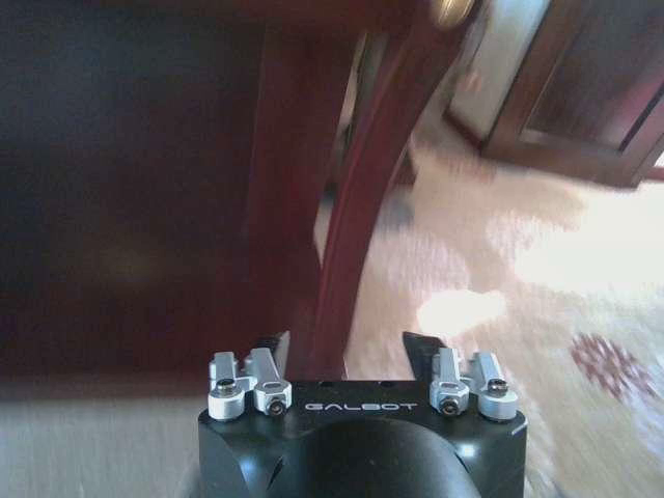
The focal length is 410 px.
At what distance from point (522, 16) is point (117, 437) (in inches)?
83.66

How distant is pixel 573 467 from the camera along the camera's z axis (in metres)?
0.82

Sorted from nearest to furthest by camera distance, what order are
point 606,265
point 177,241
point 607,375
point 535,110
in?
point 177,241 → point 607,375 → point 606,265 → point 535,110

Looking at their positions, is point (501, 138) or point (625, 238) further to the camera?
point (501, 138)

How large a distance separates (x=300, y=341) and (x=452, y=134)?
170.7cm

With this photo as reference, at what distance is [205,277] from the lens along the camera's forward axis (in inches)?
33.96

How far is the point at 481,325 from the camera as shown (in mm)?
1080

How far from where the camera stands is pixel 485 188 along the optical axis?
1.74m

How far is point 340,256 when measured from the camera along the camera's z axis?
651mm

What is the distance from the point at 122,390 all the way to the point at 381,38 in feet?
2.34

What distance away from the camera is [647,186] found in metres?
2.17

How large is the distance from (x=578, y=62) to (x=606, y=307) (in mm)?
1090

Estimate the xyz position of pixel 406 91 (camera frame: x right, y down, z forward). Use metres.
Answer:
(0.090, -0.183, 0.462)

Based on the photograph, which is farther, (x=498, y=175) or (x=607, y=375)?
(x=498, y=175)

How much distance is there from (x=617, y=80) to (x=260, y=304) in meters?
1.85

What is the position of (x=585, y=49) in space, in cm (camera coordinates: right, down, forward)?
(107.1, -84.4, 167.1)

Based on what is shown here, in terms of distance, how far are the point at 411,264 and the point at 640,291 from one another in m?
0.83

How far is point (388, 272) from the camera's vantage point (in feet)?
3.84

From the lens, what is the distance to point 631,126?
6.163 feet

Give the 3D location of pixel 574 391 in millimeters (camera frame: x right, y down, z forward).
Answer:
(595, 336, 972)

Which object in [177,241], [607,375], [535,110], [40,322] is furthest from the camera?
[535,110]

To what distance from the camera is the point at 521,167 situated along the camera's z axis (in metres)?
2.00

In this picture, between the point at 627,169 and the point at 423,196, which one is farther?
the point at 627,169
